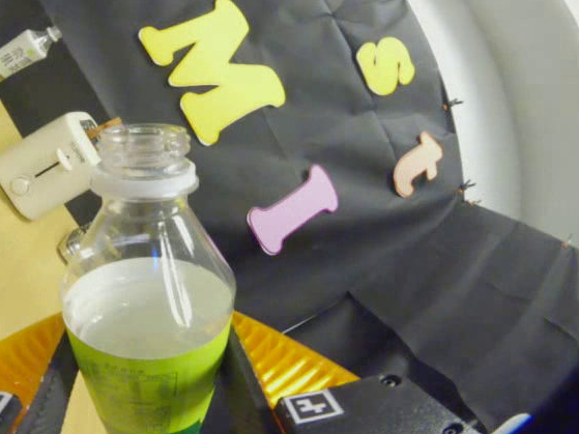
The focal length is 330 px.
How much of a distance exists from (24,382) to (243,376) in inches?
2.70

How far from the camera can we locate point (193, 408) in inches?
4.64

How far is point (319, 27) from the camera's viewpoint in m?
0.748

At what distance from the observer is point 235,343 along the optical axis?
0.117 m

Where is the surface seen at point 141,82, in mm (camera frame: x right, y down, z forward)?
(-310, -346, 631)

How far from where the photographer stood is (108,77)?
58.5cm

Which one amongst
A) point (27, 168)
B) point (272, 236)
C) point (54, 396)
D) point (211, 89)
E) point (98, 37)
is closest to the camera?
point (54, 396)

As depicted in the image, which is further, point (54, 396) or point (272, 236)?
point (272, 236)

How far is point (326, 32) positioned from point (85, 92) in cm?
64.0

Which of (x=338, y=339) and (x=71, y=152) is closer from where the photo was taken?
(x=71, y=152)

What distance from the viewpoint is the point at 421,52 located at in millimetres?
923

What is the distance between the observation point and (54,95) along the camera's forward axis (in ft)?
1.747

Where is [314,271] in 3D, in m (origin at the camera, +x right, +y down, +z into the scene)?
(0.088, 0.197, 1.059)

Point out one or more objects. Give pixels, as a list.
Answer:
- open glass bottle (147,299)

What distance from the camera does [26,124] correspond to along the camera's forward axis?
52.2cm

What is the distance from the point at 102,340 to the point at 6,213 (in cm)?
46.1

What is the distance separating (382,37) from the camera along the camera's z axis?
838 mm

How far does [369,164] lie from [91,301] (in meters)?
0.970
